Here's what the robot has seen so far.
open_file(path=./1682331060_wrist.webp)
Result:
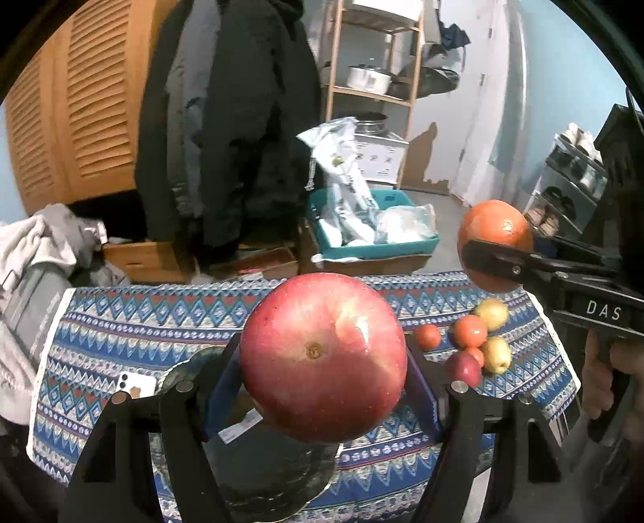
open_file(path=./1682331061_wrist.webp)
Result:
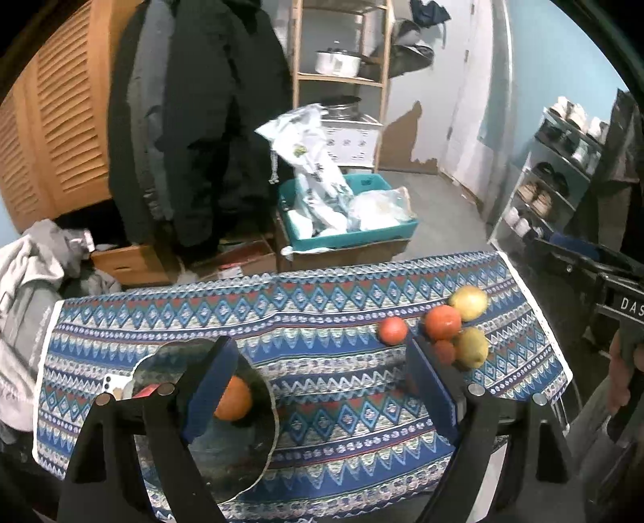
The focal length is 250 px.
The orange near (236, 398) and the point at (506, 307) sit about 55.1cm from each other.
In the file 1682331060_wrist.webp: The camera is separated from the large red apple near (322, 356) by 7.6cm.
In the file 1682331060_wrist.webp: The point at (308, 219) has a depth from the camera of 65.6cm.
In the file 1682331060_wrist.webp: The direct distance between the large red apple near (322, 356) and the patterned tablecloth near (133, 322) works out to 41.6cm.
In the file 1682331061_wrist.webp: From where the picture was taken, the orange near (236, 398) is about 26.2cm away.
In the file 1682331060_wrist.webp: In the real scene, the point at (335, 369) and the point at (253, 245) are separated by 84.3cm, point to point.
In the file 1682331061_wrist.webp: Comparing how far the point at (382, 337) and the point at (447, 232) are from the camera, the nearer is the point at (382, 337).
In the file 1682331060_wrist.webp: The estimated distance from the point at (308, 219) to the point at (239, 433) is 53.7cm.
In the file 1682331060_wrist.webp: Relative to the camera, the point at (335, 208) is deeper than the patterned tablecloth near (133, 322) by 28.5cm.
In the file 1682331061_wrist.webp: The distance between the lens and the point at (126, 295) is 37.0cm.
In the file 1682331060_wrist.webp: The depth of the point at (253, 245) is 87.0cm.
